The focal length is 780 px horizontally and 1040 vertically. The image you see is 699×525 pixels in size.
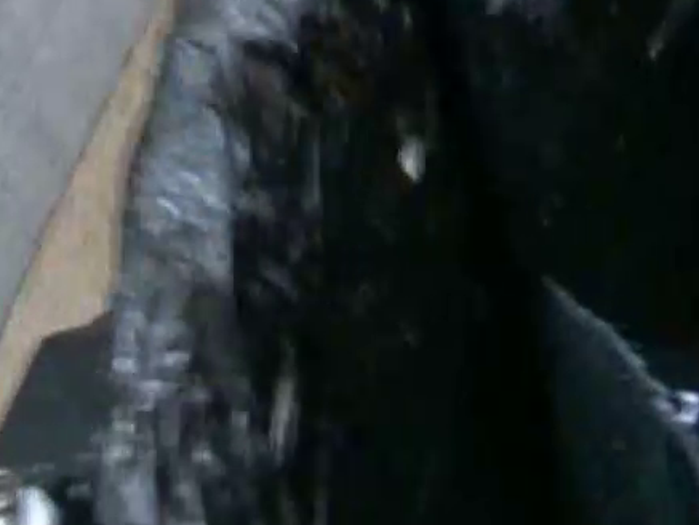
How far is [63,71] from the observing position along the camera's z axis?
1.360ft

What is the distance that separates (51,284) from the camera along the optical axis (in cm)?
43.1

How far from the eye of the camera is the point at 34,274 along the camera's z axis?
0.43 metres

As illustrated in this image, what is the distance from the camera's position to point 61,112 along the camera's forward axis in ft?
1.39
